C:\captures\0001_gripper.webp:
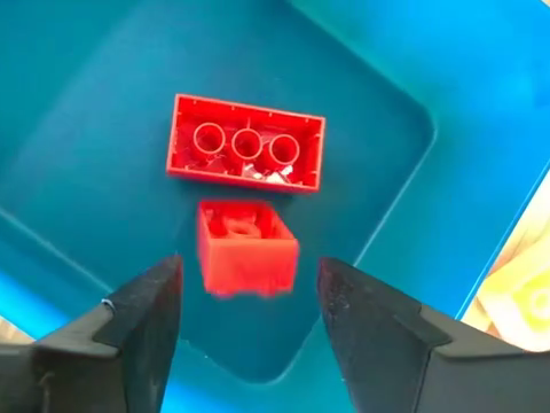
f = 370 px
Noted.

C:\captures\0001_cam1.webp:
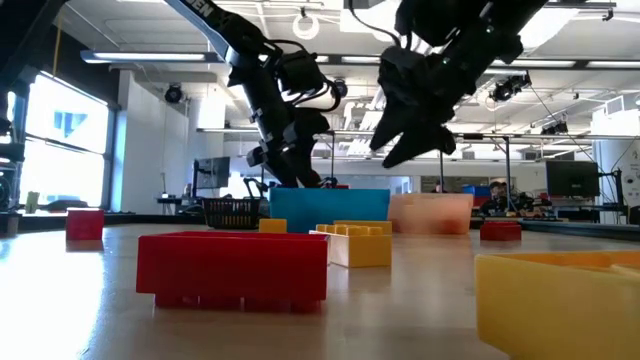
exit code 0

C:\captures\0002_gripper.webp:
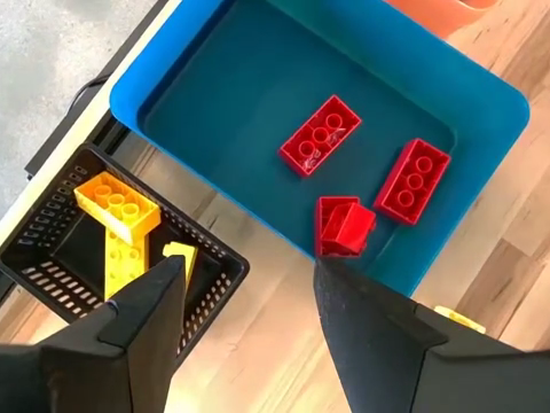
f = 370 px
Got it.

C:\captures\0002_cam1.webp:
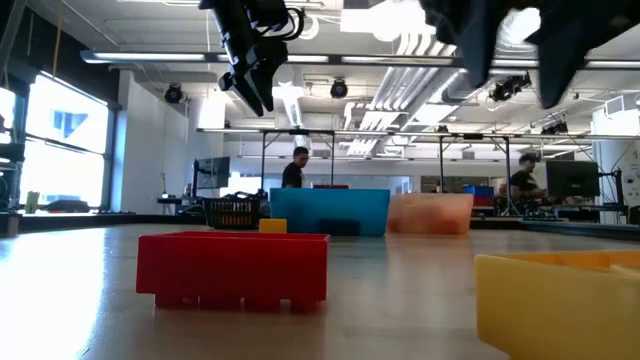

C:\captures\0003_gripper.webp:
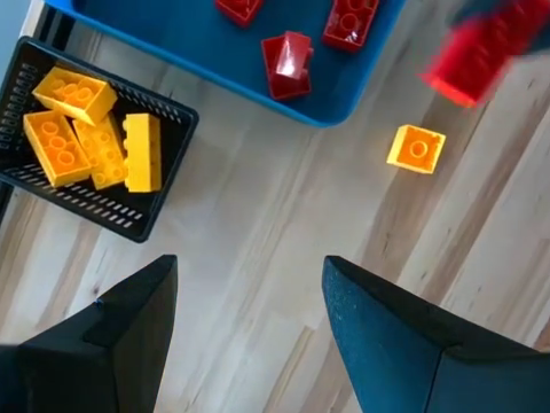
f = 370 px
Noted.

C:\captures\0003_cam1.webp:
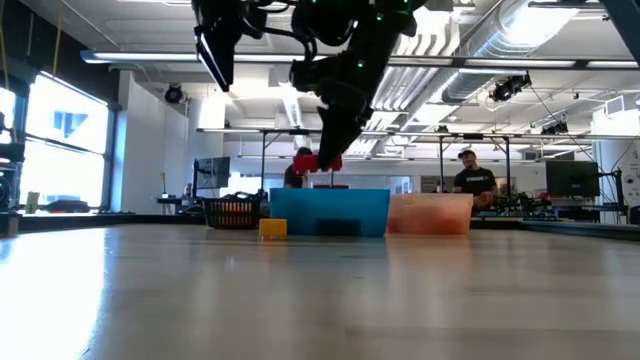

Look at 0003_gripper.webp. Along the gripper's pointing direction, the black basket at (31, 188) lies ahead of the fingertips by 19 cm.
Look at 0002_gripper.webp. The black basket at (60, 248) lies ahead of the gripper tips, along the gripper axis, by 19 cm.
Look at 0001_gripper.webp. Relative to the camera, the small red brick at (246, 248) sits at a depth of 13 cm.
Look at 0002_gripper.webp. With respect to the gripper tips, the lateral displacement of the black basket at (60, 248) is 15 cm left.
